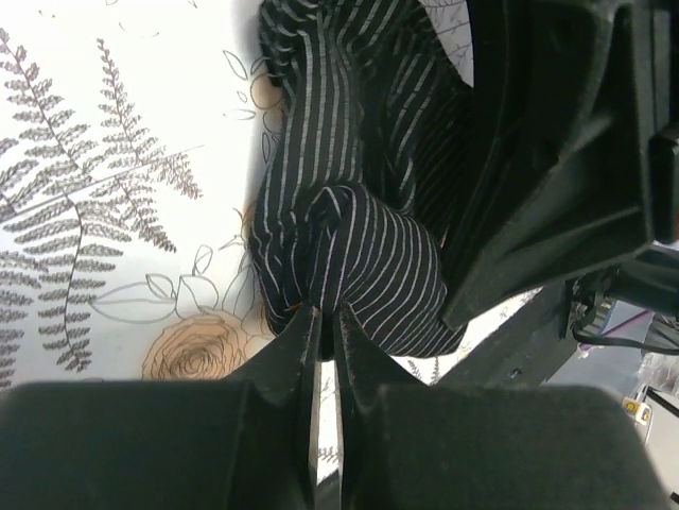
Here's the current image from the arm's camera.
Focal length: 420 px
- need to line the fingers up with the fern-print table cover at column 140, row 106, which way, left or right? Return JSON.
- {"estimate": "left"}
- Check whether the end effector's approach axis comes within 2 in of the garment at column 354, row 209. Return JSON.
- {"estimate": true}
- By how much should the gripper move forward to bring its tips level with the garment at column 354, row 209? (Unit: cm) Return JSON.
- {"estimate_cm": 1.5}
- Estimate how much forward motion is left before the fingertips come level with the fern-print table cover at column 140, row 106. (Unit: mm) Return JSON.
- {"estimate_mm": 24}
